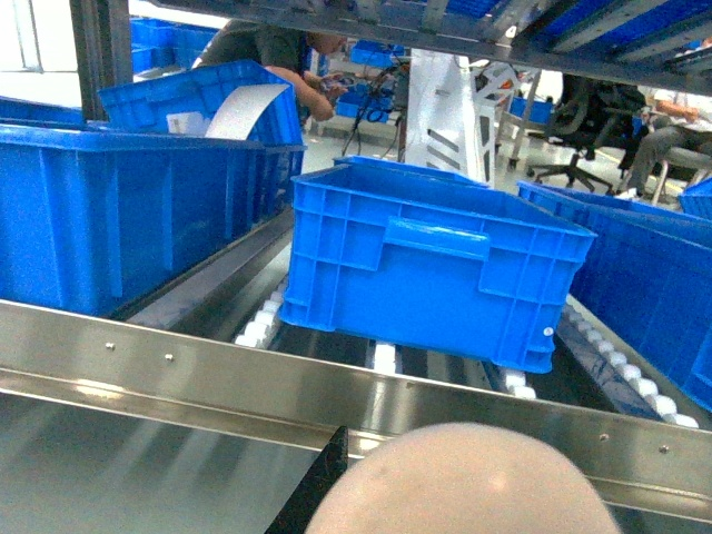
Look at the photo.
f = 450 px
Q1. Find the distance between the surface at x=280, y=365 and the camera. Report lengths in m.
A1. about 0.424 m

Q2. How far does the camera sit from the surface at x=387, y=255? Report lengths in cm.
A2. about 47.8 cm

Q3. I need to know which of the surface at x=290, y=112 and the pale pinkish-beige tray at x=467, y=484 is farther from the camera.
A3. the surface at x=290, y=112

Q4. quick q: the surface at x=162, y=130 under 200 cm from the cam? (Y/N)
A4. Y

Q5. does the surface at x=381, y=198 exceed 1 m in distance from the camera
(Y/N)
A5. N

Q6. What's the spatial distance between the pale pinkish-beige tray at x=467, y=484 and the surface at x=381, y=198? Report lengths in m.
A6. about 0.384 m

